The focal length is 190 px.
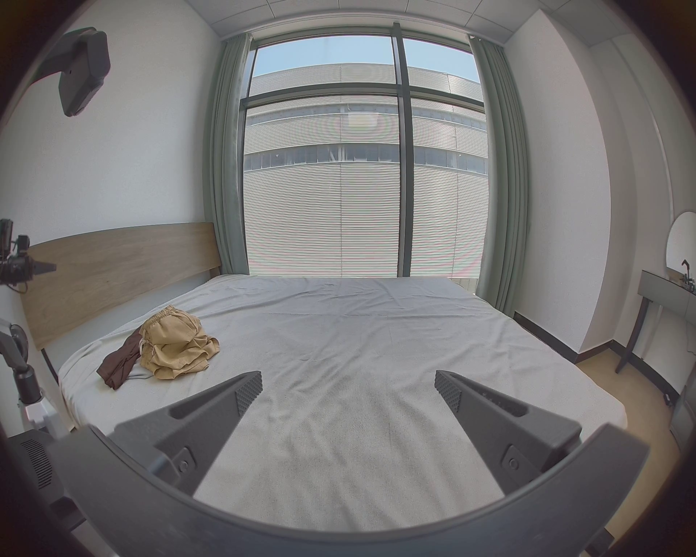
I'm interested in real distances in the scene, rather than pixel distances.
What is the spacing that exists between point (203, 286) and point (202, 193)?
2.745ft

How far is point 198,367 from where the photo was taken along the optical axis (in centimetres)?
44.5

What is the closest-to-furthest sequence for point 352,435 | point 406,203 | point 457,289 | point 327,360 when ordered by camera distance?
point 352,435 → point 327,360 → point 457,289 → point 406,203

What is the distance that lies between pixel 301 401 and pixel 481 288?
1595 mm

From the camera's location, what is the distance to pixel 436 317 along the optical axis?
781 millimetres

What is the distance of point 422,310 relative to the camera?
86.1 cm

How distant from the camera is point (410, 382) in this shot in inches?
17.04

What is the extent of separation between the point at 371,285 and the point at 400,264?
43.7 cm

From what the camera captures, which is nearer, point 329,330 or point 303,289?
point 329,330

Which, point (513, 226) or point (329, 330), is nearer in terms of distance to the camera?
point (329, 330)

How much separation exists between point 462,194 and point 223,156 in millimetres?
2008

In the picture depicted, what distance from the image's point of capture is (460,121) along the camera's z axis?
1.184 m

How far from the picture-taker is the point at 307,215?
151.8cm

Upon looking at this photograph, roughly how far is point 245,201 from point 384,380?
68.62 inches

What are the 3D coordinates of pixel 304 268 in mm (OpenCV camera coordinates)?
(-378, -85, 1615)

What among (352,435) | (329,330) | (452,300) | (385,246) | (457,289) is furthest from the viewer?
(385,246)

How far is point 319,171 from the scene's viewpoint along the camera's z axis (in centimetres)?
142.9

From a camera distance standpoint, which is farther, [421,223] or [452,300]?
[421,223]

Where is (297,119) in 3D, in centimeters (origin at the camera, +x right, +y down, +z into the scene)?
(-44.4, -139.4, 131.3)

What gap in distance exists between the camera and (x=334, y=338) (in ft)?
2.147

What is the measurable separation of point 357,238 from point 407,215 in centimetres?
44.8

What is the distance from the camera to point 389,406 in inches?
14.37

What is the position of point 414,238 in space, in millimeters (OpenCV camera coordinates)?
(538, -322, 1444)
